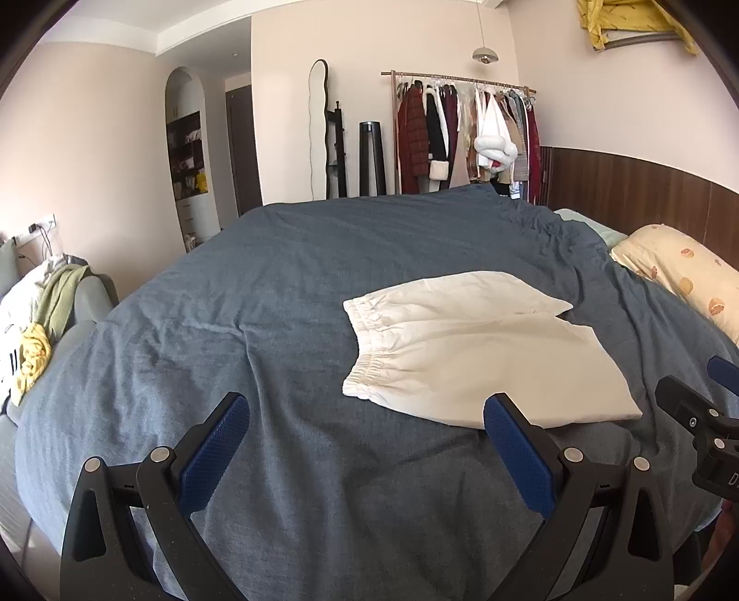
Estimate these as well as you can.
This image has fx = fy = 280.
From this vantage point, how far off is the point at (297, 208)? Depth: 144.3 cm.
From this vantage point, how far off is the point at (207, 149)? Depth: 274.0 cm.
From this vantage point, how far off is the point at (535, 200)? Depth: 160.7 cm.
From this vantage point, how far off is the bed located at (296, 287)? Depth: 62.0 cm.
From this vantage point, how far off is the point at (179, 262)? Depth: 87.0 cm.
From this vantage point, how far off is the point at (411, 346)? Depth: 40.9 cm.
